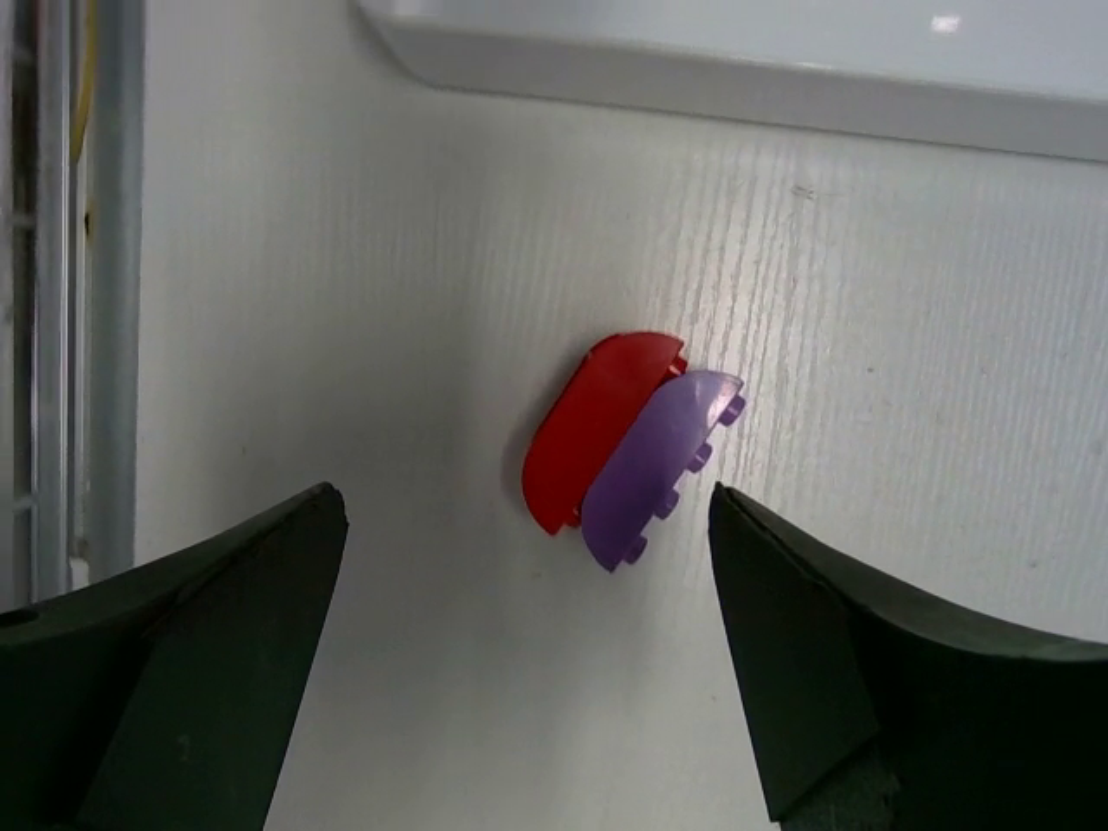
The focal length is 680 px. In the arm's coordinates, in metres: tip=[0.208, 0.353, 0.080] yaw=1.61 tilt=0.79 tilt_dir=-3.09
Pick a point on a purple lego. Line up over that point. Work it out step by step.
Purple lego: pixel (663, 445)
Going straight down, the gripper lands at: (532, 474)
Error right in the picture ≈ 0.035 m
Error up in the picture ≈ 0.008 m
Picture right, in the arm's axes = (cos(yaw), sin(yaw)) = (cos(1.61), sin(1.61)) = (-0.039, 0.999)
Picture up, in the arm's axes = (-sin(yaw), cos(yaw)) = (-0.999, -0.039)
Move = error right × picture right + error up × picture up = 0.035 × (-0.039, 0.999) + 0.008 × (-0.999, -0.039) = (-0.009, 0.035) m
New position = tip + move = (0.208, 0.353) + (-0.009, 0.035) = (0.199, 0.388) m
Length of the move = √((-0.009)² + 0.035²) = 0.036 m
Lined up before moving (within 0.02 m)? 0.036 ≥ 0.02, so no
